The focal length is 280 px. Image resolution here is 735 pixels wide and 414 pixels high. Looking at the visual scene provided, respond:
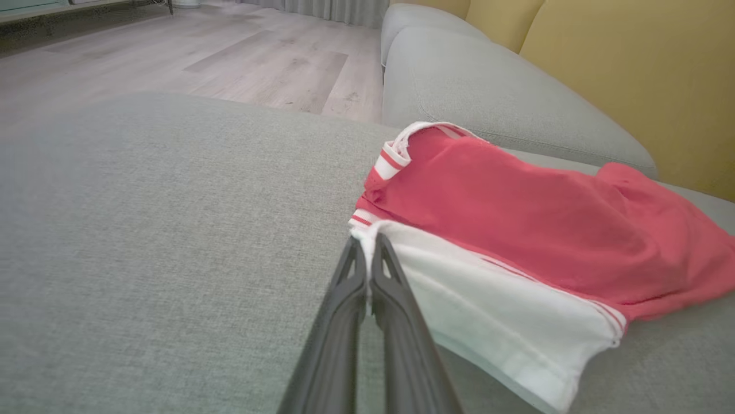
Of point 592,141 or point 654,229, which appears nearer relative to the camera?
point 654,229

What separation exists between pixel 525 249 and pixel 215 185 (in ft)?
0.720

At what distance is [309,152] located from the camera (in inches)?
10.45

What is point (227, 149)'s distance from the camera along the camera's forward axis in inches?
9.84

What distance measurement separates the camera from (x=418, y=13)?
1.666 metres

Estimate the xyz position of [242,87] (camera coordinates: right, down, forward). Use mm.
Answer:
(-589, -622, 1294)

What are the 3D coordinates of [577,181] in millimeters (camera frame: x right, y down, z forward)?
(119, -22, 157)

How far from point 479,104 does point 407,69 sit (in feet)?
1.047

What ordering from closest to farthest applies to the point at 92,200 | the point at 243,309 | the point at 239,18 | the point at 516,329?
the point at 516,329 → the point at 243,309 → the point at 92,200 → the point at 239,18

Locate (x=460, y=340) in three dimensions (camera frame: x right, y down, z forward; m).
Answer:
(0.041, 0.054, 0.124)

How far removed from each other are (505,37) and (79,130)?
179.9 centimetres

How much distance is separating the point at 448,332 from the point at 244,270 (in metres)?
0.116

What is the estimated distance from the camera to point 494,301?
0.401 ft

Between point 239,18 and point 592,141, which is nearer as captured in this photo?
point 592,141

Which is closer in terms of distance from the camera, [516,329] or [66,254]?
[516,329]

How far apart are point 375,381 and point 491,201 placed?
119 millimetres

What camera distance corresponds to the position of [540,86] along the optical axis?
2.350ft

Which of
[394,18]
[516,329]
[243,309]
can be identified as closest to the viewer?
[516,329]

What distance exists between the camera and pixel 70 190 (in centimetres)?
18.9

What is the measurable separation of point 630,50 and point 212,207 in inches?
42.62

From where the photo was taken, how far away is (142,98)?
319mm

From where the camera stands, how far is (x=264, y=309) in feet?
0.483

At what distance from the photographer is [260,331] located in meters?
0.139
